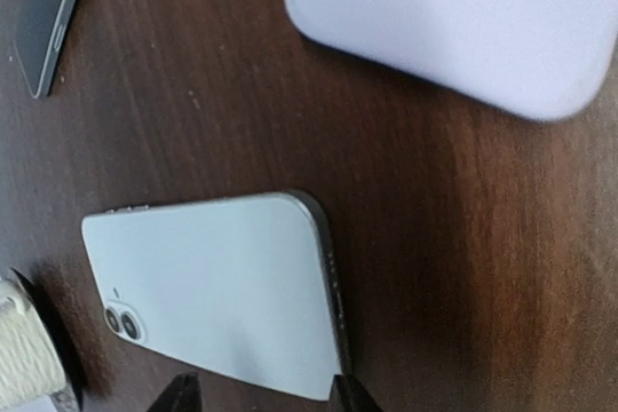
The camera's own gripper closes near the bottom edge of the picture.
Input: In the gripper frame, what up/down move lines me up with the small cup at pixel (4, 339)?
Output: The up/down offset of the small cup at pixel (4, 339) from the tool axis, in the end effector's frame, is 133 millimeters down.
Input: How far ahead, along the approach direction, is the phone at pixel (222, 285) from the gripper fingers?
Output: That'd be 44 millimeters.
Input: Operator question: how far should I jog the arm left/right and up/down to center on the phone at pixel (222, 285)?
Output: 15 millimeters to the left and 3 millimeters up to line up with the phone at pixel (222, 285).
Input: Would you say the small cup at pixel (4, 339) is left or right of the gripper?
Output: The answer is left.
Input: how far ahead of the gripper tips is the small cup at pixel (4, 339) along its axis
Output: I'd say 122 millimeters.
